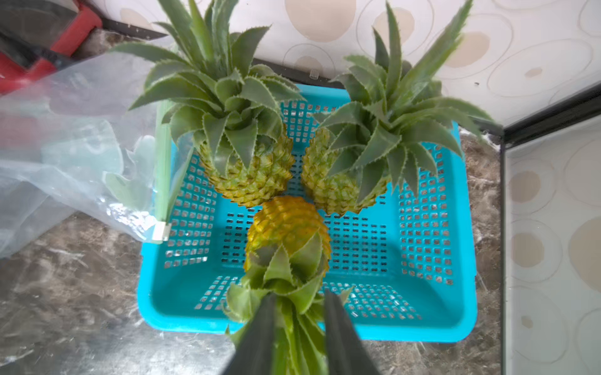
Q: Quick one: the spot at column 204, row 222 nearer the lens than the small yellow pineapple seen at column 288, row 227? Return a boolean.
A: False
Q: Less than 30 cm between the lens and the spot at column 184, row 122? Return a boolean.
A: True
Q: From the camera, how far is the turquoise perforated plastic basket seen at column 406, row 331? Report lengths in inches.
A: Roughly 8.6 in
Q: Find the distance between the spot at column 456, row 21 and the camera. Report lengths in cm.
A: Roughly 10.5 cm
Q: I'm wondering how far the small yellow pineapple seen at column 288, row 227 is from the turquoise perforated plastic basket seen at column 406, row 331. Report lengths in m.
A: Roughly 0.160 m
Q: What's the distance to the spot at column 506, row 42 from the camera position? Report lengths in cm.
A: Roughly 28.7 cm
